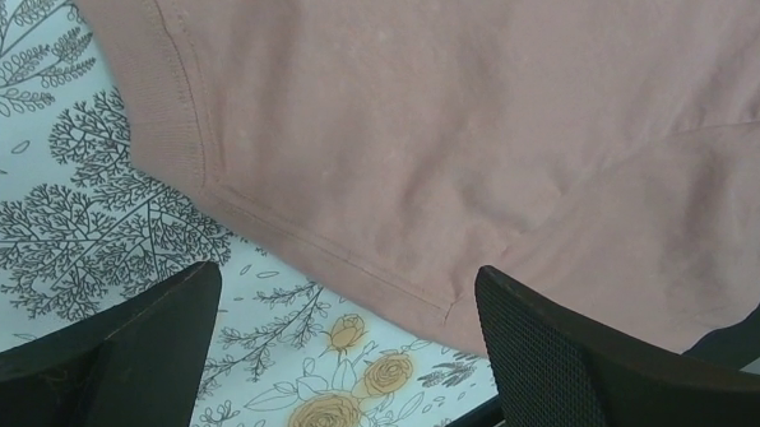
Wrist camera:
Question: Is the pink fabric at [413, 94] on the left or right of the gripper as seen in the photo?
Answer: Confirmed: right.

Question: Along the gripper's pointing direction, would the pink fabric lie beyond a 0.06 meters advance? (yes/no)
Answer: Yes

